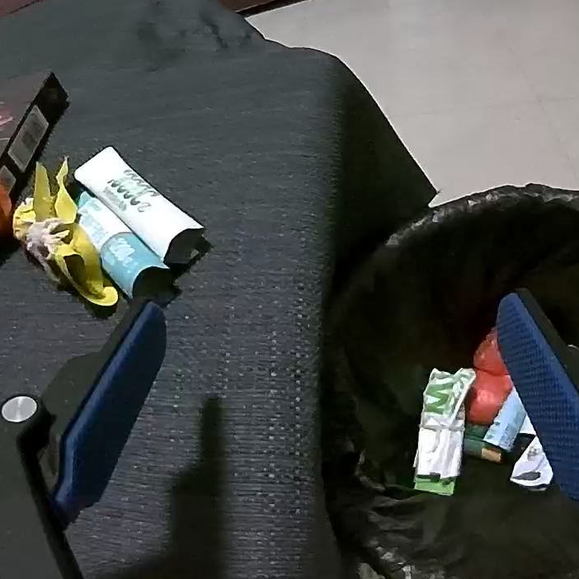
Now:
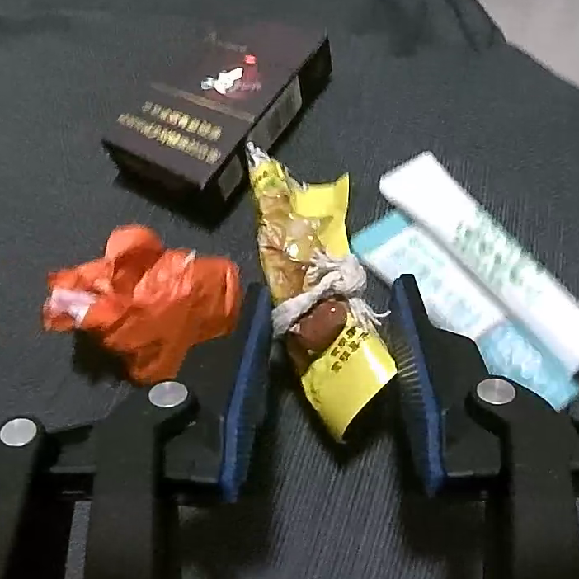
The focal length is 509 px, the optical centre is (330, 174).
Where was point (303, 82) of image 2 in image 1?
[44, 108]
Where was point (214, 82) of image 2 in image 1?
out of view
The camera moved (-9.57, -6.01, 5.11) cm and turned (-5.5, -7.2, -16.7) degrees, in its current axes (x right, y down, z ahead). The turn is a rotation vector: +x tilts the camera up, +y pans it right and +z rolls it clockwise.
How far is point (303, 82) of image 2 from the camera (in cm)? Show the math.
Match in image 1: (44, 108)
Lens distortion: too large to triangulate
Depth: about 20.1 cm
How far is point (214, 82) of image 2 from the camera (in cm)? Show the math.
Match in image 1: out of view, so can't triangulate
Depth: about 19.1 cm
